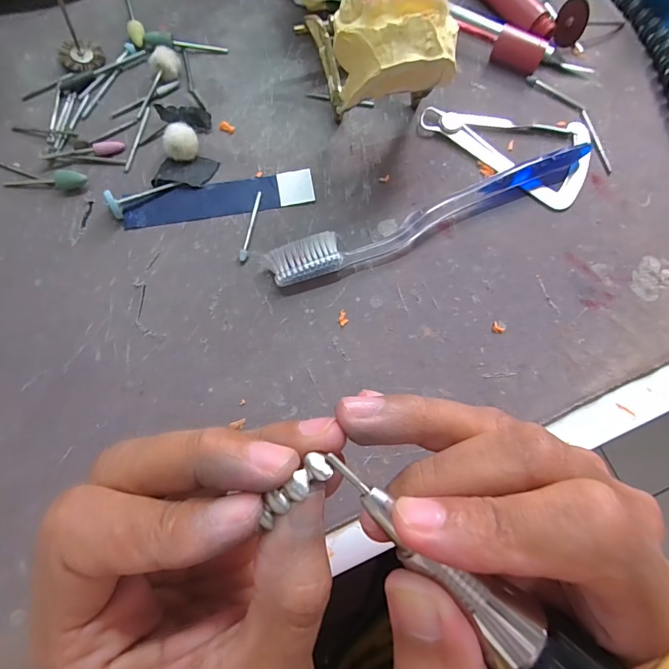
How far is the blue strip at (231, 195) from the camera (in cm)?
22.3
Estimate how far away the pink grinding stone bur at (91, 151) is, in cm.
22.8
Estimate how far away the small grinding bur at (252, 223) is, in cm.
21.8
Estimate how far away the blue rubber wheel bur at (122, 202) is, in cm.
21.8
